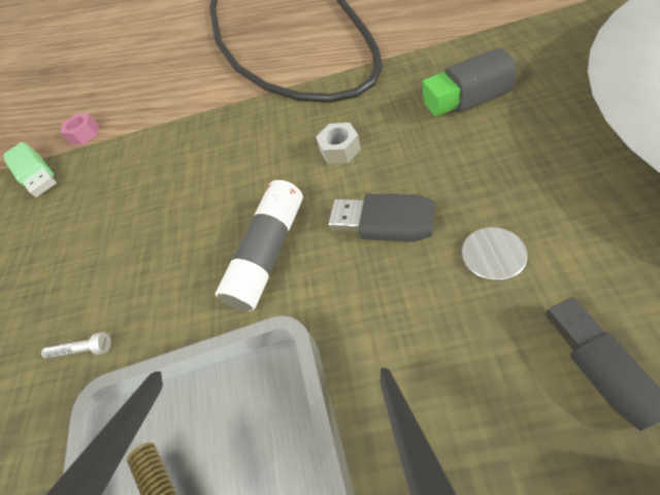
Question: How far away does the nut at (336, 137) sit from the point where this was shot? Measure in cm.
Answer: 17.7 centimeters

Question: What is the depth value of the point at (293, 223)? Measure in cm.
Answer: 16.0 centimeters

Question: Give the depth of the plug at (385, 217) relative to the camera. Measure in cm.
Answer: 14.1 centimeters

Question: Does the USB stick at (29, 169) sit beyond the 44 centimeters mark from the camera? Return a boolean.
Answer: False

Question: The battery at (260, 246) — depth? Measure in cm.
Answer: 14.0 centimeters

Question: in the picture how much farther away the bolt at (94, 344) is than the point at (505, 328)
Measure in cm.
Answer: 2.0 centimeters

Question: Quick one: depth of the point at (617, 208)? Measure in cm.
Answer: 13.3 centimeters

Question: Tell me the distance between the USB stick at (29, 169) and the battery at (260, 246). Measure in cm.
Answer: 14.9 centimeters

